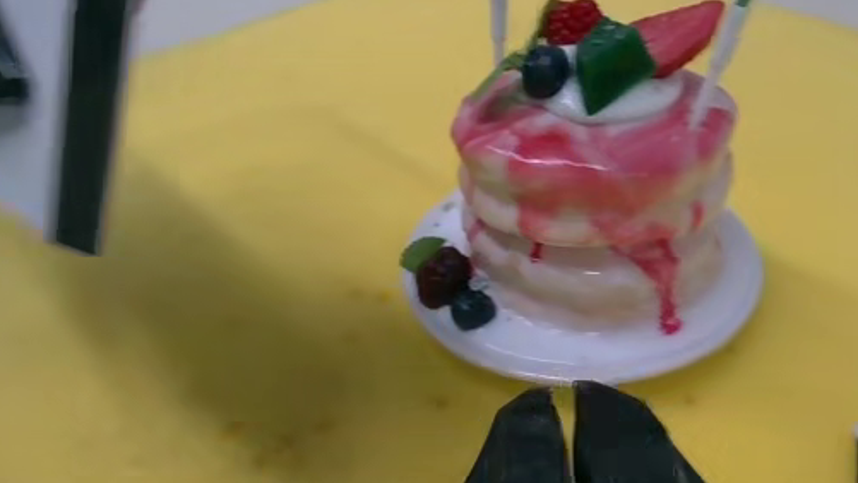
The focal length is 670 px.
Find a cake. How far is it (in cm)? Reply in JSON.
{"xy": [595, 189], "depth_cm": 17.7}
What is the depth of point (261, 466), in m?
0.192
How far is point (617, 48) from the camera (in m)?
0.174
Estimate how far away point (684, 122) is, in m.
0.178
